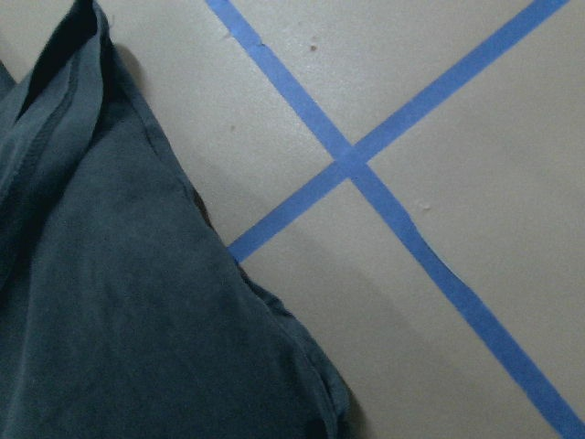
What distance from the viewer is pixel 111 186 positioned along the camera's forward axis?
0.21 m

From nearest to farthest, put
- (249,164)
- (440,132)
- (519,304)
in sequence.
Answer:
(519,304)
(440,132)
(249,164)

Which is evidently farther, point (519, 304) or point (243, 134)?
point (243, 134)

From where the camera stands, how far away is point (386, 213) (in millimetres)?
187

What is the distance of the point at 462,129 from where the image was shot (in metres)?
0.19

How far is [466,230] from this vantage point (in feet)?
0.58

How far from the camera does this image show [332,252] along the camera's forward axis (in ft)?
0.62

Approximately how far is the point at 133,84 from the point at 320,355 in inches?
6.80

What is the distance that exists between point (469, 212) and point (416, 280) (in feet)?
0.12

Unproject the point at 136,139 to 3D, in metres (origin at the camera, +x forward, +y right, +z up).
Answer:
(0.219, -0.081, 0.041)

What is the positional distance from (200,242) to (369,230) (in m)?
0.08

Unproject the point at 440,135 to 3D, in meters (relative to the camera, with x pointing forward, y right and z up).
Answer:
(0.187, 0.065, 0.036)

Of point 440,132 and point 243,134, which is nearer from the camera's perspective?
point 440,132

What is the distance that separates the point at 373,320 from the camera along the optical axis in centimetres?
18.0

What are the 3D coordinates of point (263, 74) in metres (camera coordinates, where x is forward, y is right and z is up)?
(0.216, -0.015, 0.073)

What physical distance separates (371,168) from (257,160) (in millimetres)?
56

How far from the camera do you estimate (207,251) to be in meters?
0.19

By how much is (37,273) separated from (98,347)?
49mm

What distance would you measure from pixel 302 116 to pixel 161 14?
0.357 feet

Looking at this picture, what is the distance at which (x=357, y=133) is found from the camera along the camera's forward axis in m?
0.20

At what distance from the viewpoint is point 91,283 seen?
0.20 m

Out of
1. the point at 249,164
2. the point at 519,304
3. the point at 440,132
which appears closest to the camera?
the point at 519,304

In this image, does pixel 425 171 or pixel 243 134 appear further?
pixel 243 134
